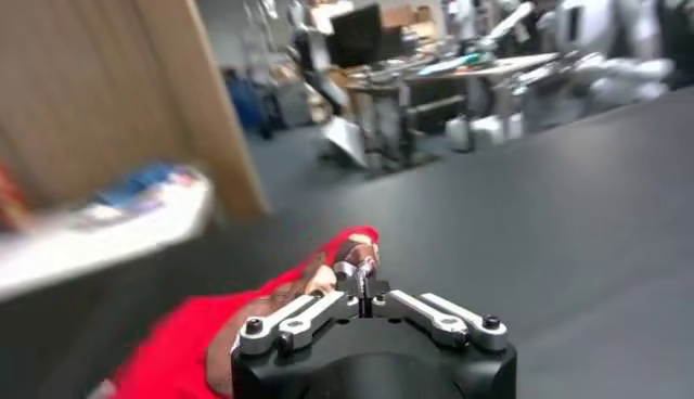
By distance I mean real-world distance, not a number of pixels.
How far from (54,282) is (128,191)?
33.4 centimetres

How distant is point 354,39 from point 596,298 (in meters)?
2.140

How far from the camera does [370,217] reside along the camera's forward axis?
543mm

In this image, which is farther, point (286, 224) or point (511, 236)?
point (286, 224)

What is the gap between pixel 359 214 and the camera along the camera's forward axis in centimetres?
55.9

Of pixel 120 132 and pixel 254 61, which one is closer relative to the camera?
pixel 120 132

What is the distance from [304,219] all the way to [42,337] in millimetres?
374

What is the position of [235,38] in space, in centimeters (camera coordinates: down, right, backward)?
(-311.2, -213.7, -679.4)

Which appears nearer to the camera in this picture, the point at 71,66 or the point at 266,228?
the point at 266,228

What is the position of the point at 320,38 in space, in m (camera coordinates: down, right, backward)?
(-1.311, -0.218, -2.869)

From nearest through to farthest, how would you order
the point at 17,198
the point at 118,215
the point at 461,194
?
the point at 461,194
the point at 118,215
the point at 17,198

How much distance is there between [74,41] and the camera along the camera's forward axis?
1124 millimetres

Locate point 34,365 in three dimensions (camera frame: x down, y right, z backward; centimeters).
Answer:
(18.5, -35.3, -39.8)

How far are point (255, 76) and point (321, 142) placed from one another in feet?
12.816

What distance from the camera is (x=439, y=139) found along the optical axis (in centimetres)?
367.2

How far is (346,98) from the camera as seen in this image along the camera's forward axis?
3888mm

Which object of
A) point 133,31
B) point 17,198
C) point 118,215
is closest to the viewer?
point 118,215

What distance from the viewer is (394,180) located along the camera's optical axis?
2.143 feet

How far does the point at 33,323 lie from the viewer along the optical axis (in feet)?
1.593

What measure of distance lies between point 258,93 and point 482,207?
22.838ft

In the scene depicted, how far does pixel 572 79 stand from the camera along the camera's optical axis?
1.563 metres

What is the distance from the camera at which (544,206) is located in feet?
1.497

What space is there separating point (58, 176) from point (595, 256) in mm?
1503
